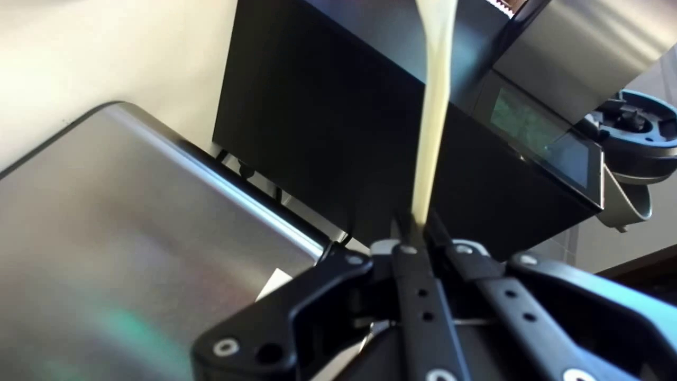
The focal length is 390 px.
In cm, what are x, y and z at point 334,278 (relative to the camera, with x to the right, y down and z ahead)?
(-0.2, 2.4, 11.0)

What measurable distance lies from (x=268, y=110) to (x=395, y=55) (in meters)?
0.138

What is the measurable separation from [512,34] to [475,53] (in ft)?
0.117

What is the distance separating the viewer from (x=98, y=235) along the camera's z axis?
20.0 cm

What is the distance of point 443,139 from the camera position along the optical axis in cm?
31.3

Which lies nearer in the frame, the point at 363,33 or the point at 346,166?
the point at 363,33

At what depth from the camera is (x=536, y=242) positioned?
0.351 m

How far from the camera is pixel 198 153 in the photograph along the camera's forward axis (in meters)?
0.250

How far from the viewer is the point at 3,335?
169mm

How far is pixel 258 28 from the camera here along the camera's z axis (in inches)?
12.28

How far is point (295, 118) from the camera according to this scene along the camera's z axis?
1.192ft

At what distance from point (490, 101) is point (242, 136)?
0.805ft

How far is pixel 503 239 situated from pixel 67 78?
35.0 centimetres

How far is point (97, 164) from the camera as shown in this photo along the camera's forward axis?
21.6 centimetres

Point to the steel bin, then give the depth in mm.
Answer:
(133, 222), 209 mm

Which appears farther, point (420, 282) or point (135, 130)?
point (135, 130)

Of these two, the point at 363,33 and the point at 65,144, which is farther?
the point at 363,33

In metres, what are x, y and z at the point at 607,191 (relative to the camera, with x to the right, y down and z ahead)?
(0.263, -0.001, 0.383)
